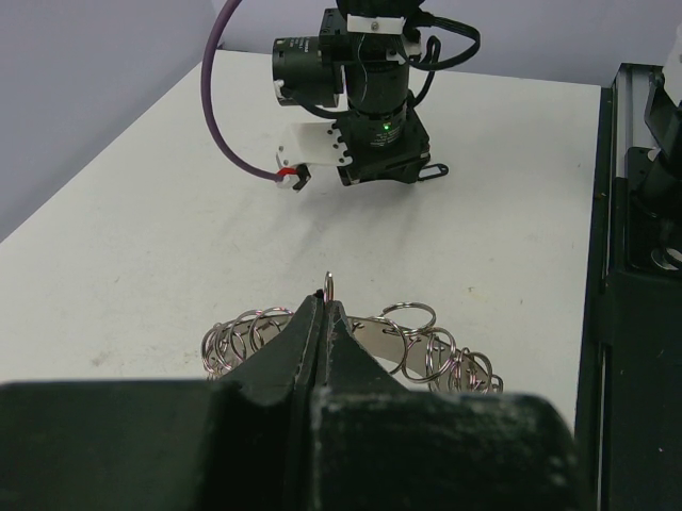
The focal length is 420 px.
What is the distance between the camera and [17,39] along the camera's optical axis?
1.722 ft

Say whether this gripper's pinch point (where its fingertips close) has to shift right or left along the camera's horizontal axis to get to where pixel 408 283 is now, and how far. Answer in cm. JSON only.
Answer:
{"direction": "right", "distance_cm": 7.9}

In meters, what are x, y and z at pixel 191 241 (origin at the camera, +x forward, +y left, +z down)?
(0.516, 0.182, -0.024)

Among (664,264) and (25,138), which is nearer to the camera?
(664,264)

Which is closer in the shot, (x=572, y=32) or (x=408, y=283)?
(x=408, y=283)

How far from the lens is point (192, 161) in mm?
615

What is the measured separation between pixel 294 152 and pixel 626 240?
0.36 metres

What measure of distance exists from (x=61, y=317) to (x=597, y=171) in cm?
65.8

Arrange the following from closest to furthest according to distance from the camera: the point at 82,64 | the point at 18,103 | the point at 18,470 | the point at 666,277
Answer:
the point at 18,470, the point at 666,277, the point at 18,103, the point at 82,64

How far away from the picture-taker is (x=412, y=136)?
0.43 meters

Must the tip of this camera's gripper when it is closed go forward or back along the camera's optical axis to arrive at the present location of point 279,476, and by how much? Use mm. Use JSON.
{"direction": "back", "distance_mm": 92}

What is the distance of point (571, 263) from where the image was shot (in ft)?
1.44

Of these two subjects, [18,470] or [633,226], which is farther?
[633,226]

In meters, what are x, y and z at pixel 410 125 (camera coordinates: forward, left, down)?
(0.438, -0.075, -0.142)

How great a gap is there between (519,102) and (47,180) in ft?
2.30

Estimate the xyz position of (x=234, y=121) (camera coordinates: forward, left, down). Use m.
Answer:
(0.667, 0.166, -0.221)

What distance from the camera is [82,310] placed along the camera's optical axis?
0.47m

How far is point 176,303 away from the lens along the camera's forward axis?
46.0cm

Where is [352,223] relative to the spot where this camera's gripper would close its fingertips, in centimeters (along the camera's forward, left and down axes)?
(35.5, -2.1, -6.2)

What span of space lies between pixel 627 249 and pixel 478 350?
199mm

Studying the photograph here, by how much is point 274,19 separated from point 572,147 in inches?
23.13

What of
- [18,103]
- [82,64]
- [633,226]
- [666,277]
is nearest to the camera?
[666,277]

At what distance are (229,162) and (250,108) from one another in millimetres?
137

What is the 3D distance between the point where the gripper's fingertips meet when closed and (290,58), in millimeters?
275

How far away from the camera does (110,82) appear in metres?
0.66

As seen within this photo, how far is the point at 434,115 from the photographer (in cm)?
61.8

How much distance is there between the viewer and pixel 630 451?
326 mm
